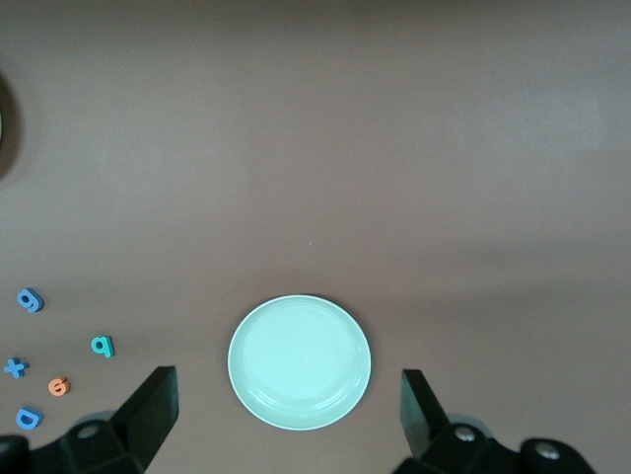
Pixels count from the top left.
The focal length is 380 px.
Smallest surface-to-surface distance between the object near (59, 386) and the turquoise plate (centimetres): 24.7
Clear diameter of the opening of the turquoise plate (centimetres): 18.7
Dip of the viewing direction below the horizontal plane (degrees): 83
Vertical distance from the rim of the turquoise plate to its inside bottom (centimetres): 1.7
